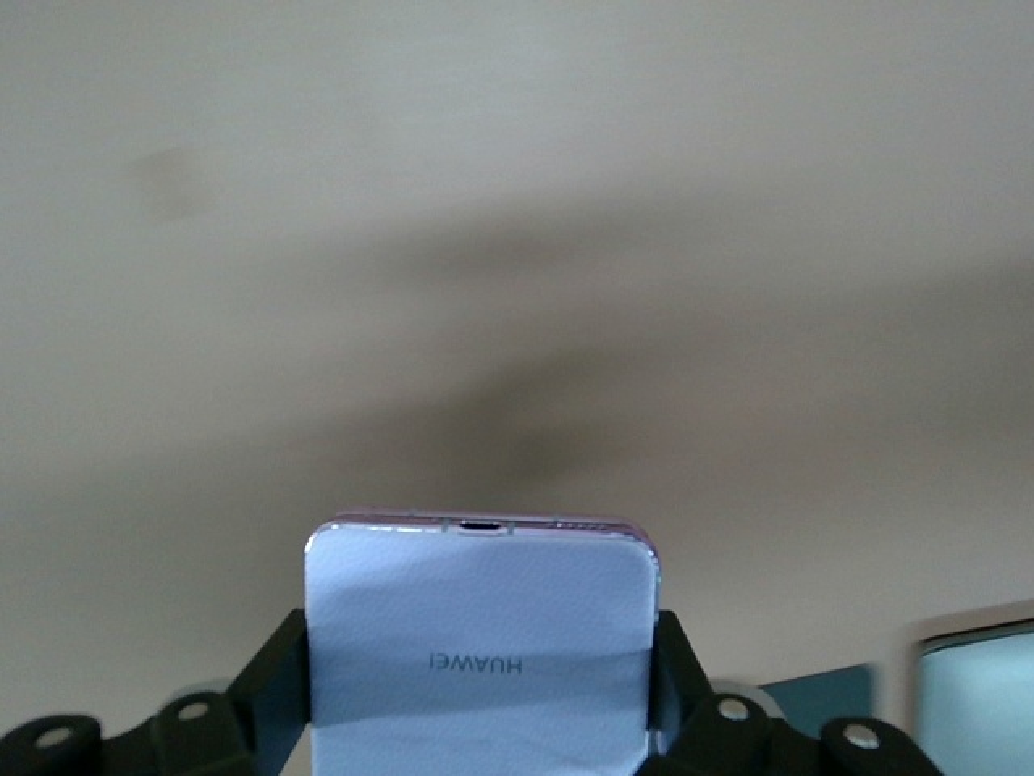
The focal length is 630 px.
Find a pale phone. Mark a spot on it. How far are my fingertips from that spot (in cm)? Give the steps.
Where the fingertips would meet: pixel (482, 631), depth: about 16.4 cm
Pale phone: pixel (482, 642), depth: about 13.6 cm
Forward = object depth - fingertip depth = 13.6 - 16.4 = -2.8 cm
Right of the fingertips: about 0.2 cm
Down from the fingertips: about -0.8 cm
Straight-line distance = sqrt(forward^2 + right^2 + down^2) = sqrt((-2.8)^2 + 0.2^2 + (-0.8)^2) = 2.9 cm
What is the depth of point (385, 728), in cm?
13.8
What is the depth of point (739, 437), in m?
0.352
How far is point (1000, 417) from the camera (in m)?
0.357
